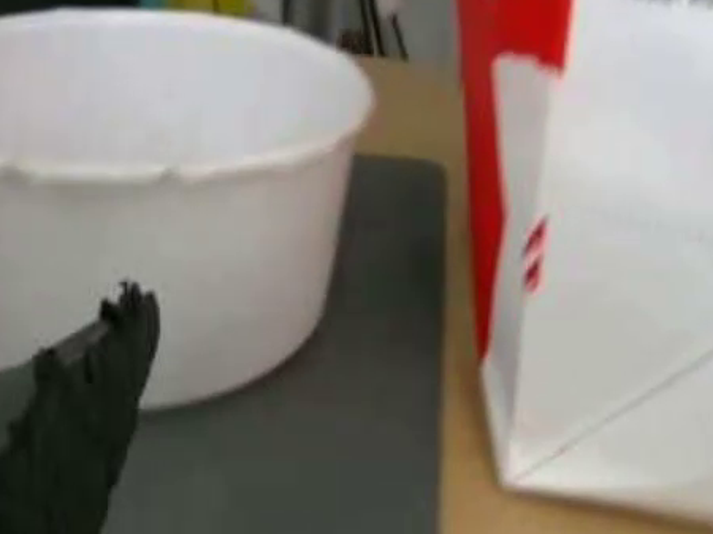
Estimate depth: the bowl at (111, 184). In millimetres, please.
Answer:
291 mm.
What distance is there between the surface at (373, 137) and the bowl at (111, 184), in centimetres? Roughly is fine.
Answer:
38 cm.
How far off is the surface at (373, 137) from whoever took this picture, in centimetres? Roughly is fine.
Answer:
65 cm.
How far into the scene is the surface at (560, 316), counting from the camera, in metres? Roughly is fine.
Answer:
0.30 m.
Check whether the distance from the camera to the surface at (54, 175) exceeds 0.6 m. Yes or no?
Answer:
No.
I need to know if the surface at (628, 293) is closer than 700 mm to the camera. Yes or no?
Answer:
Yes.
